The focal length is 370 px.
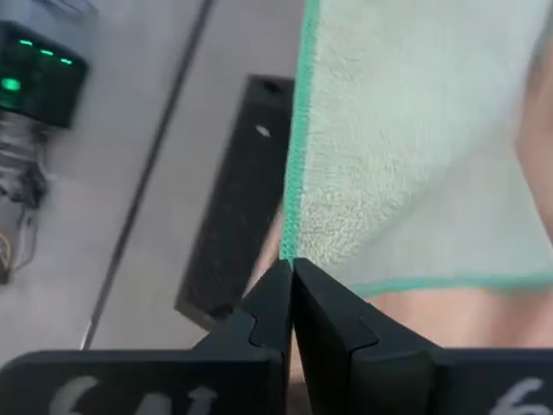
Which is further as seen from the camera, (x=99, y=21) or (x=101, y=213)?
(x=99, y=21)

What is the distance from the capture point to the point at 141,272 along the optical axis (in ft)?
5.943

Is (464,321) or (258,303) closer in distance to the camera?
(258,303)

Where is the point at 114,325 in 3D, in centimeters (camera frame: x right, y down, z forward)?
(-83.9, 61.1, 187.1)

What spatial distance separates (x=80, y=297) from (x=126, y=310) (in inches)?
16.65

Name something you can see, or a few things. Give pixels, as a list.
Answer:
- green hem [288, 249]

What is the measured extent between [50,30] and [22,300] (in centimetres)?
179.8

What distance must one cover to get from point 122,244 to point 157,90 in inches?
32.76

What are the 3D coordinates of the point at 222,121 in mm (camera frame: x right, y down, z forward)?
(-241, -382, 1656)

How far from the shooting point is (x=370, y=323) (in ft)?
0.223

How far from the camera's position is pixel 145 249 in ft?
5.963

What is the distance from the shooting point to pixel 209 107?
5.632ft

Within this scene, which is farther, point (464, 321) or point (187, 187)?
point (187, 187)

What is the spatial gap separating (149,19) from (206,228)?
171.4 cm

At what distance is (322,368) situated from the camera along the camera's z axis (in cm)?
7.5

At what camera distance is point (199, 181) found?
1.682 meters

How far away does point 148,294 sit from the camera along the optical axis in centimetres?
176.6

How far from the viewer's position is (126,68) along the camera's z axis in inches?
83.15
